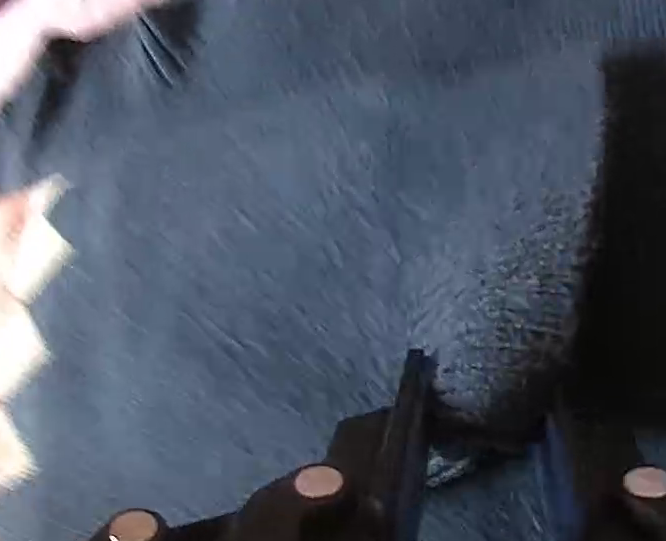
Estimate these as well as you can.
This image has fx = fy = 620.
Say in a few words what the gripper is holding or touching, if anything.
A fold of dark blue fabric

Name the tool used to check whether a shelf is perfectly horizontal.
A spirit level

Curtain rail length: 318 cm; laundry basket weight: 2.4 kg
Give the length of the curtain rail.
The curtain rail is 318 cm long.

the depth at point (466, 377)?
107 mm

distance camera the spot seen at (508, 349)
105 mm

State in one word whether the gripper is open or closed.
Open

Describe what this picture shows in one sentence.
A slightly blurry close-up shows a black gripper with its jaws around a fold of dark blue fabric, with a jagged pale shape at the left edge and something pink in the top left corner.

